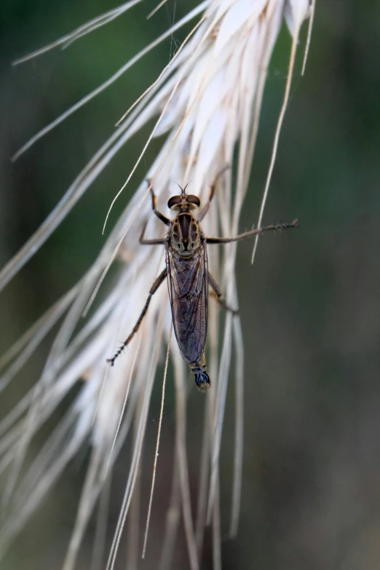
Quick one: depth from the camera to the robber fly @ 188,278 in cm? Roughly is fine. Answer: 7
